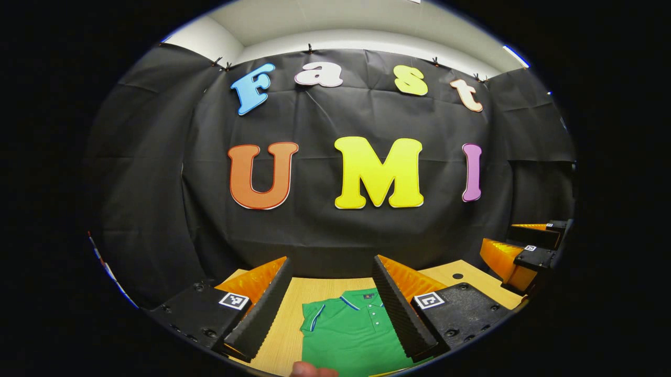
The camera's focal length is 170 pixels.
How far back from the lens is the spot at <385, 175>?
58.2 centimetres
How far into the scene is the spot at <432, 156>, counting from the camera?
58.8 centimetres
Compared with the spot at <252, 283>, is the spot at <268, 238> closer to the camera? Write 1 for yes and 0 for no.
0
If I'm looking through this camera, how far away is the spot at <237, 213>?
57.2 centimetres
